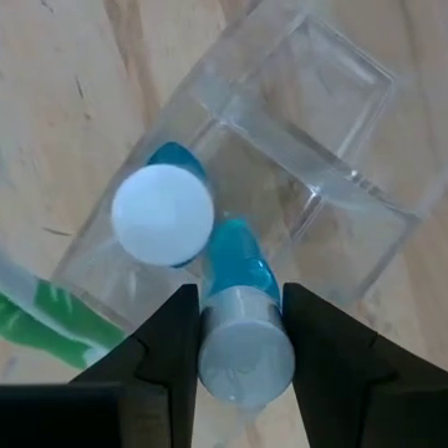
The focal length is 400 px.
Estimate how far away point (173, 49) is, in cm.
17.5
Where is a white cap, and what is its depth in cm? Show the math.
Pixel: (162, 207)
Edge pixels: (111, 215), (213, 215)
Apparent span = 213 - 111 = 102 px
Physical span ~ 2.5 cm
Distance from the camera = focal length * physical span / apparent span = 400 * 2.5 / 102 = 9.8 cm
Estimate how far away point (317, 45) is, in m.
0.172
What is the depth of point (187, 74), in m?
0.176
